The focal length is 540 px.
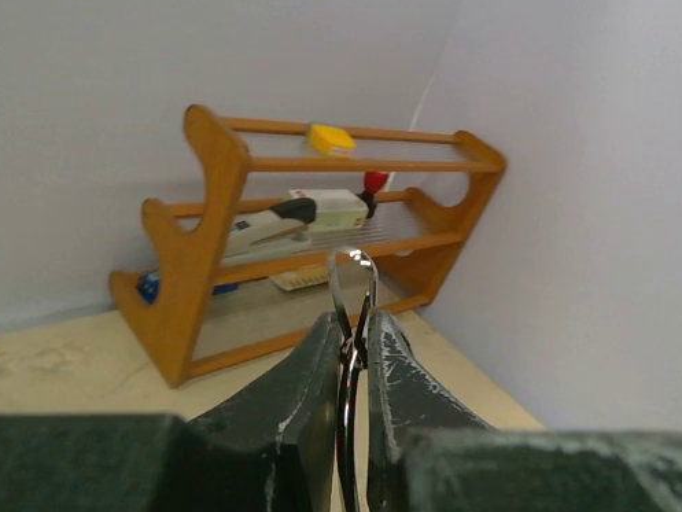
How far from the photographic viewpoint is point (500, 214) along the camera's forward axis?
0.836 m

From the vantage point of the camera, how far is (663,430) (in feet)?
2.287

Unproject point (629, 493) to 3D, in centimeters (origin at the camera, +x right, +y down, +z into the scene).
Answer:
(1.8, 1.4, 3.1)

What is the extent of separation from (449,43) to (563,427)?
641 mm

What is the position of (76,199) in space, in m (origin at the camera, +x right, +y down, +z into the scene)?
(-0.301, -0.065, 0.629)

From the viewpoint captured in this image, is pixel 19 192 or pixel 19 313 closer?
pixel 19 192

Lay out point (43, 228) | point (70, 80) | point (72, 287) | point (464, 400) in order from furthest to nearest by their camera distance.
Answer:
point (464, 400) > point (72, 287) > point (43, 228) > point (70, 80)

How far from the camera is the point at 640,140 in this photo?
2.199 feet

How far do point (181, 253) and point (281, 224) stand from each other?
0.117 meters

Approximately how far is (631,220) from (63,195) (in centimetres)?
70.8

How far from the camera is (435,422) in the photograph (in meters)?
0.077

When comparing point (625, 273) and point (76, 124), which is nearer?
point (76, 124)

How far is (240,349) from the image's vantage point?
2.271ft

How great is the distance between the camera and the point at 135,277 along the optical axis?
715 mm

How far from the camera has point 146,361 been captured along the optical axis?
2.139 feet

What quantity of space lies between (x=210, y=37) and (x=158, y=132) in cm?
12.6

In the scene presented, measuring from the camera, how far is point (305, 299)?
33.43 inches

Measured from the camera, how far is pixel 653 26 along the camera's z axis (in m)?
0.638

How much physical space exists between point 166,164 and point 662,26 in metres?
0.649

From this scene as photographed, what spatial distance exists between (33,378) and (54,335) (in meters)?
0.067

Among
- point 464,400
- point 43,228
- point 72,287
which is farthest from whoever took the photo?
point 464,400

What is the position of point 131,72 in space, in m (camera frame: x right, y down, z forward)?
(-0.224, -0.197, 0.580)

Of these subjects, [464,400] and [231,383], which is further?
[464,400]
